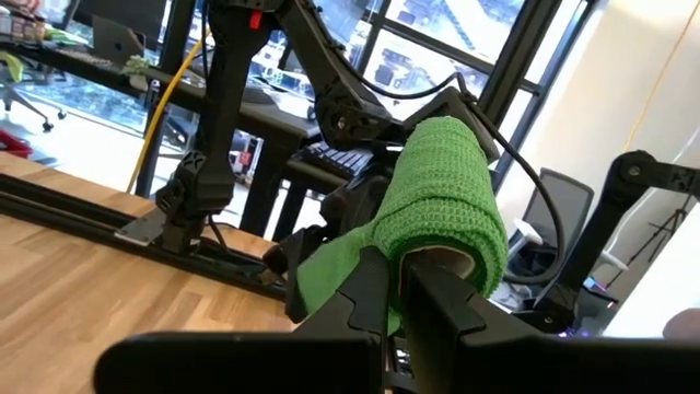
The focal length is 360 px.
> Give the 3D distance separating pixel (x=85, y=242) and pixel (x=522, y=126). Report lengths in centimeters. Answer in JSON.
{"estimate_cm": 329}
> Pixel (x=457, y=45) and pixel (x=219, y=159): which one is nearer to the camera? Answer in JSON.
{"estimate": "pixel (x=219, y=159)"}
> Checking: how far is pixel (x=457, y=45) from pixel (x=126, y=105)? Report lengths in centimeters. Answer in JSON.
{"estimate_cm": 296}
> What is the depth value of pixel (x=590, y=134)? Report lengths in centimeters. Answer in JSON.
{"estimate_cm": 287}
